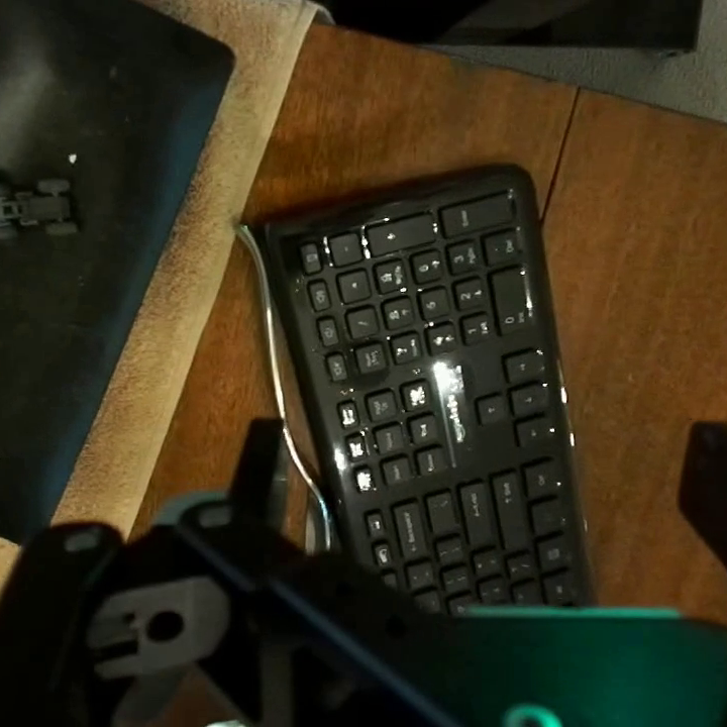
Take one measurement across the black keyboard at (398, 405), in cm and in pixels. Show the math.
True size ≈ 13.7 cm
Endpoints: (308, 418), (560, 382)
Size in the image = √((560 - 308)² + (418 - 382)²) = 255 px
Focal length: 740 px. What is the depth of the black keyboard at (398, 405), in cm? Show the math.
Depth = focal length × true size / size in the image = 740 × 13.7 / 255 = 39.8 cm
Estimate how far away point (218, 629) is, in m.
0.116
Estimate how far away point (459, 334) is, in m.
0.381
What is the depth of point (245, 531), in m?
0.112
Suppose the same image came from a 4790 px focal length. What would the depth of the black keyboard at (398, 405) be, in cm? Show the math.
Depth = focal length × true size / size in the image = 4790 × 13.7 / 255 = 257.3 cm
